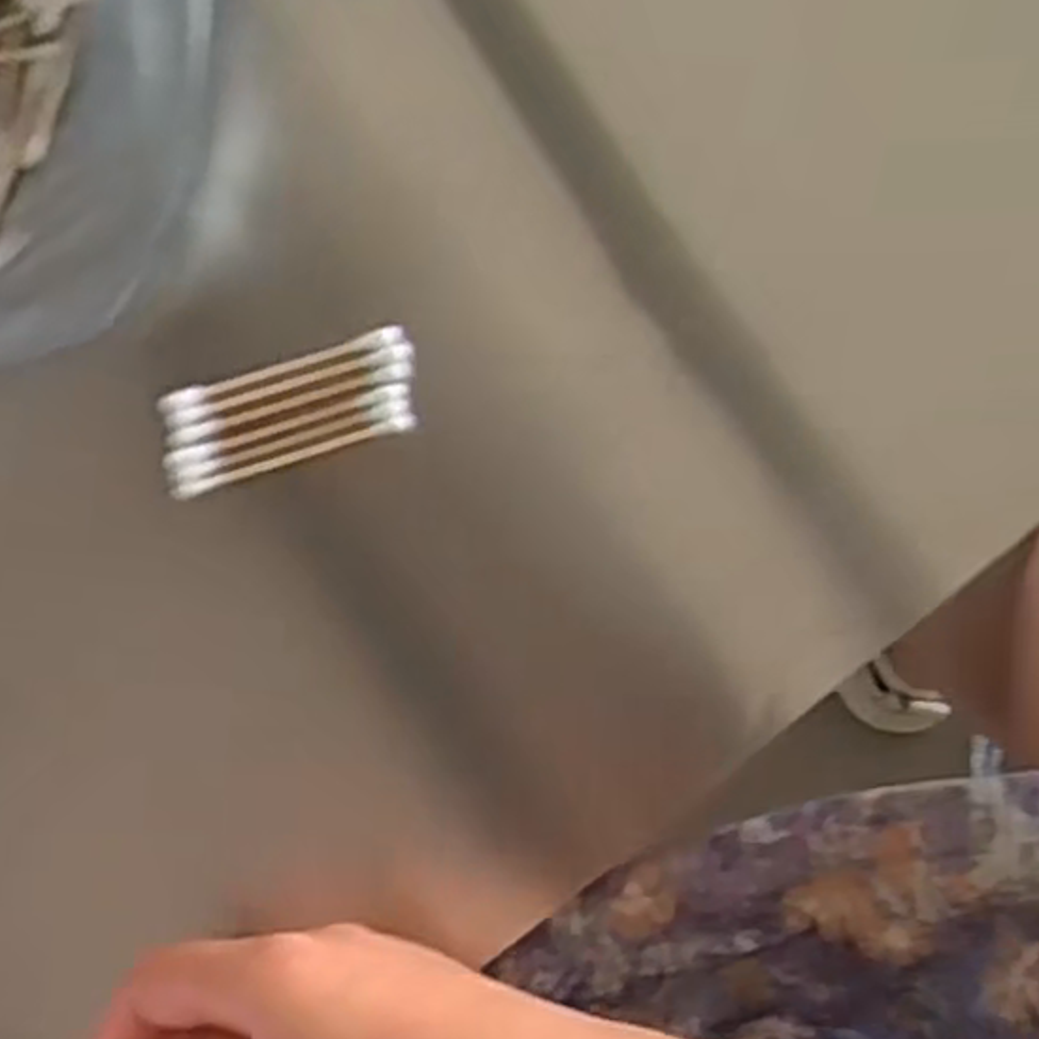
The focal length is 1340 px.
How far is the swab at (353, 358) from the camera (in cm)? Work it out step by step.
Endpoints: (157, 402), (413, 364)
Real size ≈ 7.9 cm
Size in the image = √((413 - 157)² + (402 - 364)²) = 259 px
Distance from the camera = focal length × real size / size in the image = 1340 × 7.9 / 259 = 40.9 cm
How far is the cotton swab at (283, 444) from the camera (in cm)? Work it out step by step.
Endpoints: (161, 462), (409, 388)
Real size ≈ 7.9 cm
Size in the image = √((409 - 161)² + (462 - 388)²) = 259 px
Distance from the camera = focal length × real size / size in the image = 1340 × 7.9 / 259 = 40.9 cm
